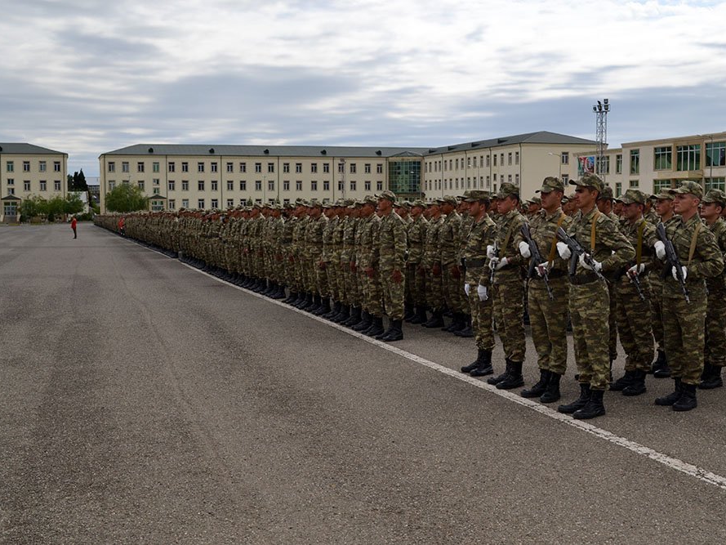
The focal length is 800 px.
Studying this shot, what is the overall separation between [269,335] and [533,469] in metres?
6.82

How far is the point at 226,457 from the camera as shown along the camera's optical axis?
5956mm

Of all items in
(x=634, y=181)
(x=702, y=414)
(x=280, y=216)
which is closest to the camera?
(x=702, y=414)

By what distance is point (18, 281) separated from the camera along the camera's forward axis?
21070 millimetres

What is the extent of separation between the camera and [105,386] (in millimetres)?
8374

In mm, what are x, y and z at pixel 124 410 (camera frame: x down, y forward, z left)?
(1274, 7385, 2201)

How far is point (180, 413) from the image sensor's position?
7.28 m

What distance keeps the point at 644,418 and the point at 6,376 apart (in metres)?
6.69

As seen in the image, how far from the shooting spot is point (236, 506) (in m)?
4.98

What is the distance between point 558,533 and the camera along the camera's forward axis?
4.51 meters

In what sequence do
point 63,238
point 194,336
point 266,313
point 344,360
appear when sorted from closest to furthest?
1. point 344,360
2. point 194,336
3. point 266,313
4. point 63,238

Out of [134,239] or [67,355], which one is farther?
[134,239]

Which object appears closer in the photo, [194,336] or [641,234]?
[641,234]

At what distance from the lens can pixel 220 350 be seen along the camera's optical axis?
34.4ft

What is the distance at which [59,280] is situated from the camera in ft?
70.0

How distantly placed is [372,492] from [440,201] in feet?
30.0

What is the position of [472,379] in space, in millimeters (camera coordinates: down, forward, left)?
(1149, 8583, -1175)

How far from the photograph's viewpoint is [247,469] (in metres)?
5.67

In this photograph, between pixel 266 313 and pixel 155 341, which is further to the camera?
pixel 266 313

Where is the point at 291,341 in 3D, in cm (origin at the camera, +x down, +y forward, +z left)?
(97, 1134, 101)

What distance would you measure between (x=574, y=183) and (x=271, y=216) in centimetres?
1147

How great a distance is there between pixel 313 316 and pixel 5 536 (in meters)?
9.66

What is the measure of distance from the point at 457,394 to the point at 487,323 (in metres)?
1.27
